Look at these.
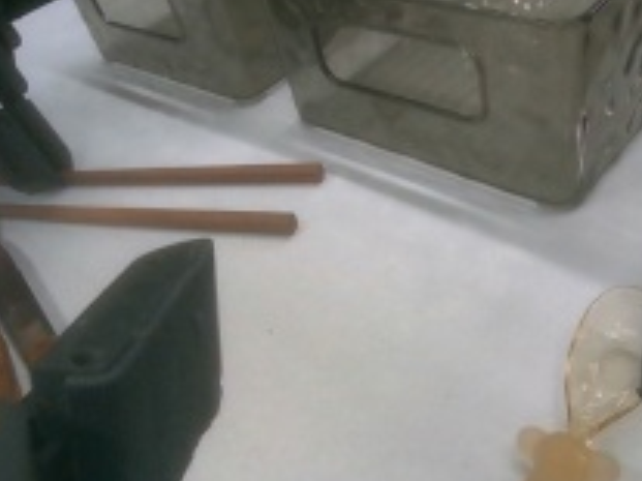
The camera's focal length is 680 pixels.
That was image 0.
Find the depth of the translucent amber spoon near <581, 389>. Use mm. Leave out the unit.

192

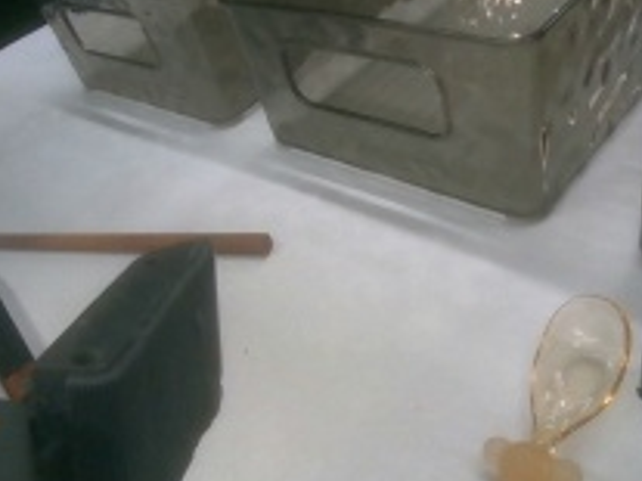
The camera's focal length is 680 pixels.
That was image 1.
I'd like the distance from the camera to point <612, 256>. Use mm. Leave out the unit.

231

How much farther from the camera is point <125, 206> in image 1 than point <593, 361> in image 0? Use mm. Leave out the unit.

137

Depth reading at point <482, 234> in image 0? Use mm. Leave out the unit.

250

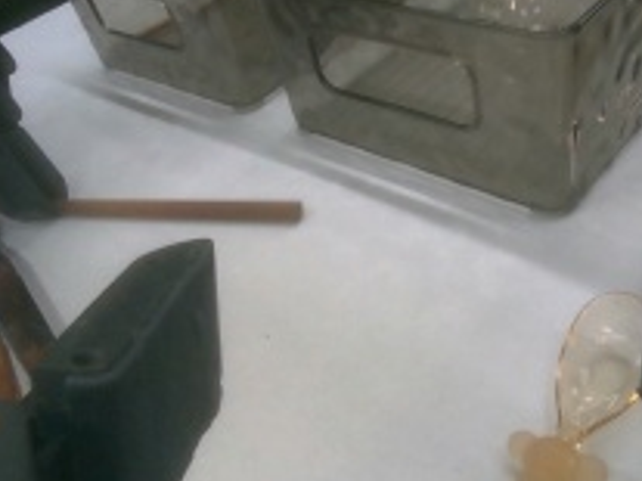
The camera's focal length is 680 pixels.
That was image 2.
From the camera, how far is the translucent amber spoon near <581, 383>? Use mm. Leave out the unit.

198

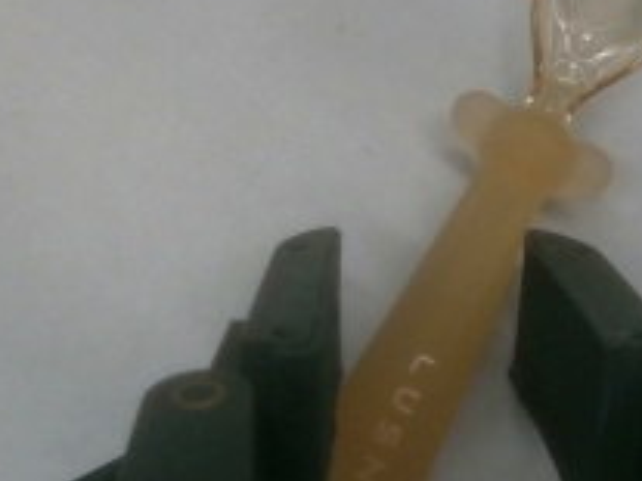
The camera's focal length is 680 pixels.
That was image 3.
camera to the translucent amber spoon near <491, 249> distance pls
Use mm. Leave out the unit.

103

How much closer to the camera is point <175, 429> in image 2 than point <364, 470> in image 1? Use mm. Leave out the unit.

115

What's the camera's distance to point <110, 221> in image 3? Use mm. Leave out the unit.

120

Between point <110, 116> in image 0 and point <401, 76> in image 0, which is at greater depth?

point <110, 116> in image 0

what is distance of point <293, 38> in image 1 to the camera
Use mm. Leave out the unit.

276

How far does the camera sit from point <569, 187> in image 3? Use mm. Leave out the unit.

106

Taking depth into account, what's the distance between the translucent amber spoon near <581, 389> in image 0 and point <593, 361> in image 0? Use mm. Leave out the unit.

11

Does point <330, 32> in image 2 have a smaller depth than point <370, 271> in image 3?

no

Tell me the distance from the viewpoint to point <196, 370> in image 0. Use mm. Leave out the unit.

86

